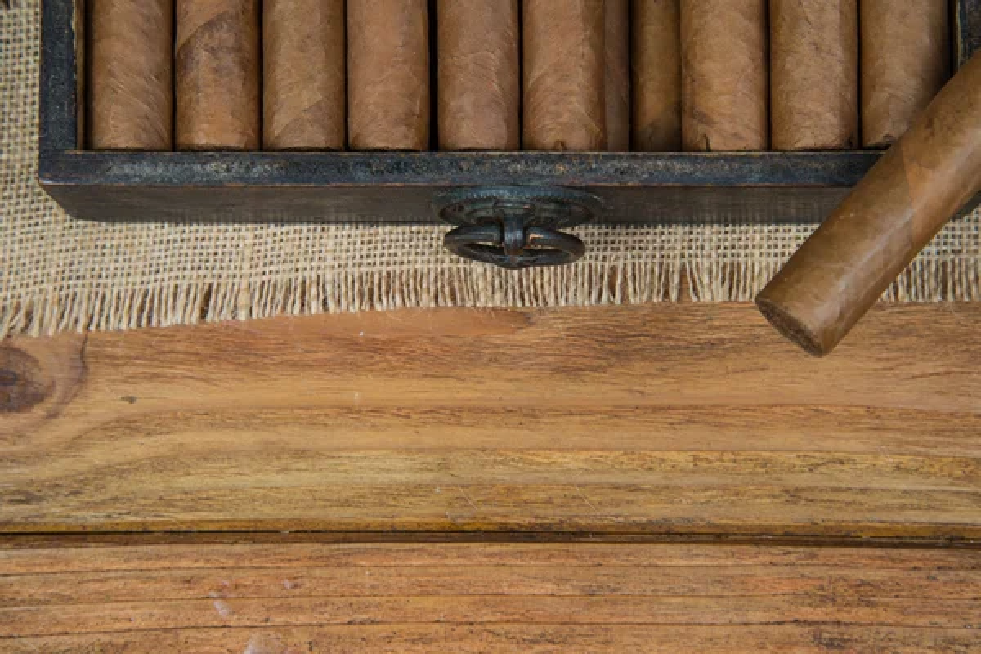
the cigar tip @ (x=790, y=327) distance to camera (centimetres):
33.5
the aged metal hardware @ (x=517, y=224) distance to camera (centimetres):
36.1
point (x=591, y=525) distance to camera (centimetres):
41.4
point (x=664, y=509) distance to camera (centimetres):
41.3
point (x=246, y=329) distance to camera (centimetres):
42.0
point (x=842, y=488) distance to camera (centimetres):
41.1
